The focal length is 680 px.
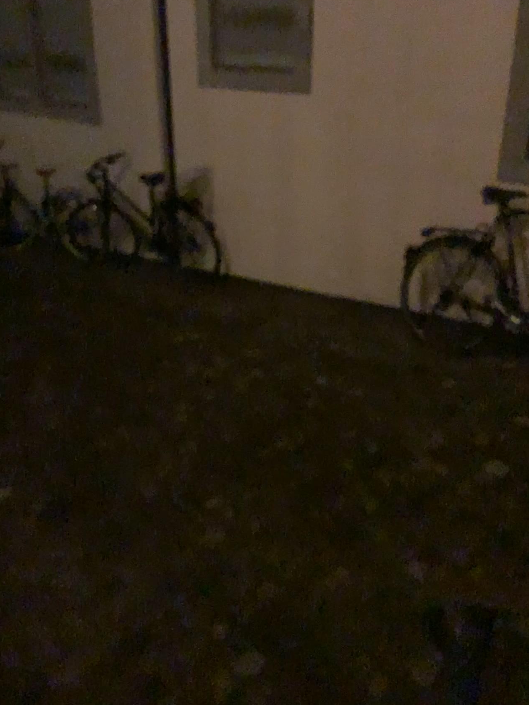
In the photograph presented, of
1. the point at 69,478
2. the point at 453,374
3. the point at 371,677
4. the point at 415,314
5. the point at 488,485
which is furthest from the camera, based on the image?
the point at 415,314

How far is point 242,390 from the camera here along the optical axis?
12.8 feet

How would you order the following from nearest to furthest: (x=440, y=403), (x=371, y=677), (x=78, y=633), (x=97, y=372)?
(x=371, y=677), (x=78, y=633), (x=440, y=403), (x=97, y=372)

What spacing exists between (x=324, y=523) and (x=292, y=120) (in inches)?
123

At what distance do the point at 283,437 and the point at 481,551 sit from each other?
1156 mm

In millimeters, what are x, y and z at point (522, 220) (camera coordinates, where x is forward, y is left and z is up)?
(3916, -1503, 767)

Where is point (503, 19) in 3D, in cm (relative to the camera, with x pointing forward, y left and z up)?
(361, -129, 180)

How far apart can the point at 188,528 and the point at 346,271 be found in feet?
8.90

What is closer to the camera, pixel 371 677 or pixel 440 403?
pixel 371 677

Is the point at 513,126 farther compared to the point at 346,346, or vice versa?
the point at 346,346

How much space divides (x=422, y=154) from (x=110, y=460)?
2.63 m

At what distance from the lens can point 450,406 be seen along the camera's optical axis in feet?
11.6

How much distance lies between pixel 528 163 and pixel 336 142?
132cm

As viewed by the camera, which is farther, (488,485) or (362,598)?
(488,485)

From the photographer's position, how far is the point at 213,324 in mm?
4931

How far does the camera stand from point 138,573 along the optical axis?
8.19ft

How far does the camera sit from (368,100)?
4316 mm

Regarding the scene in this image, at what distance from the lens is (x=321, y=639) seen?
216 centimetres

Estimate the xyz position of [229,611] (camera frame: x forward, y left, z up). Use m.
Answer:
(2.30, 0.12, -0.87)

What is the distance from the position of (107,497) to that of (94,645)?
2.75 ft

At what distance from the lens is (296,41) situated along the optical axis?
453 centimetres

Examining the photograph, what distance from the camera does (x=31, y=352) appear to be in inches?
176

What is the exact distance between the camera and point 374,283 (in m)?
4.78
